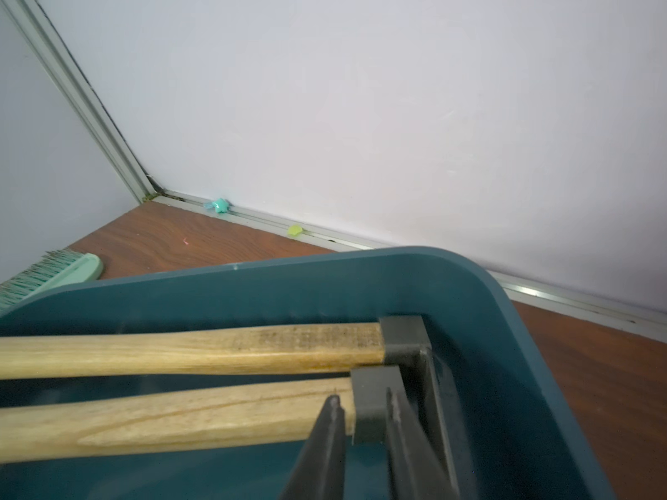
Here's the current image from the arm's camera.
Q: How far away from the viewer does the spot at x=268, y=45 sit?
A: ~26.2 centimeters
Q: Is the camera more than 12 centimeters away from the spot at x=511, y=244?
A: Yes
Q: What is the depth value of the spot at x=442, y=453?
A: ~12.7 centimeters
Q: So which is further, the spot at x=495, y=253 or the spot at x=658, y=348?
A: The spot at x=495, y=253
Q: From this vantage point, how far off is the spot at x=85, y=150?
A: ~49.3 centimeters
Q: Depth of the spot at x=663, y=479 from the viewer?
A: ~12.8 centimeters
Q: Tell me how far it is between the spot at x=495, y=253 and the spot at x=658, y=348.
A: ~12.1 centimeters
